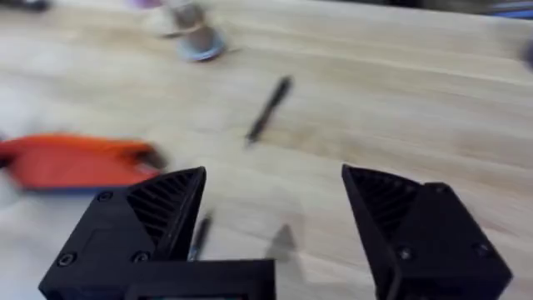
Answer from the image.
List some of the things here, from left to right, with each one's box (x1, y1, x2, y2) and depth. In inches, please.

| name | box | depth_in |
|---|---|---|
| black pen | [187, 212, 212, 261] | 16.1 |
| black pen | [246, 76, 291, 145] | 19.5 |

